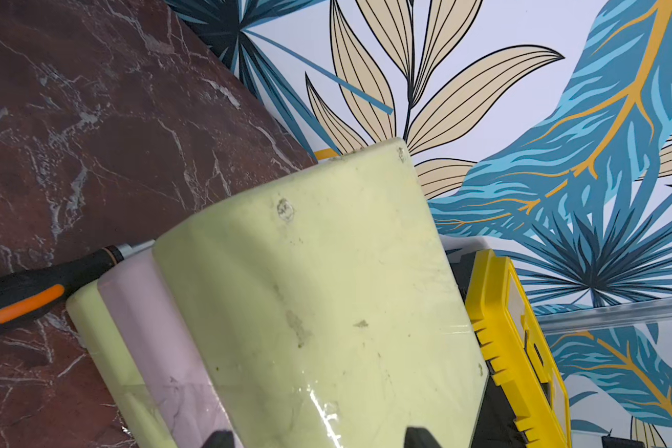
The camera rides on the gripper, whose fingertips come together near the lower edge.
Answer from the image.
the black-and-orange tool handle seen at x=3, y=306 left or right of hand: left
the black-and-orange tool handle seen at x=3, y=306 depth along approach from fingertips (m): 0.119
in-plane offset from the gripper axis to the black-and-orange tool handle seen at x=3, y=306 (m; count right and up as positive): [-0.203, -0.043]
